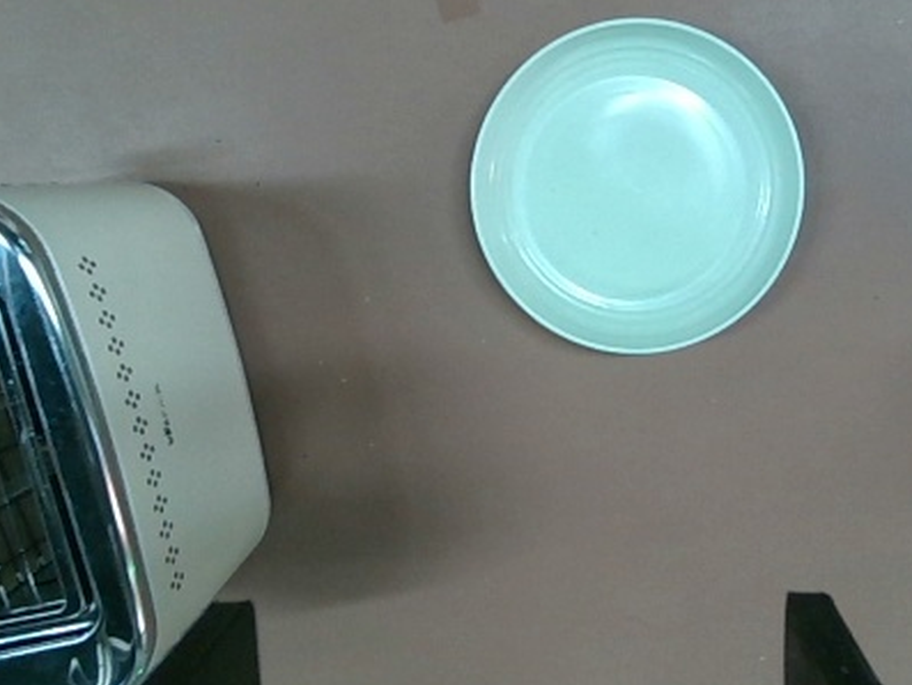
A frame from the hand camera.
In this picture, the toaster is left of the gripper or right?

Left

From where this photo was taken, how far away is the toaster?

About 380 mm

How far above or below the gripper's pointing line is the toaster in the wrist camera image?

Up 25 mm

